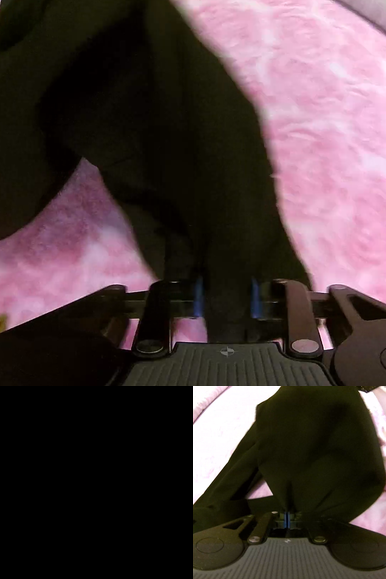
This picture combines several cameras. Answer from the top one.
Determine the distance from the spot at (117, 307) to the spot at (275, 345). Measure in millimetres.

~51 millimetres

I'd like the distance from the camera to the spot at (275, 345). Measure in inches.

~2.2 inches

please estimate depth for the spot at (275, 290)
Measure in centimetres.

~9.3 centimetres

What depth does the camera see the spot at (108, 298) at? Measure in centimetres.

~8.4 centimetres

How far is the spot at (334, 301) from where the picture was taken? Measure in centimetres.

~7.5 centimetres

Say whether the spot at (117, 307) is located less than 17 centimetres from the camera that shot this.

yes

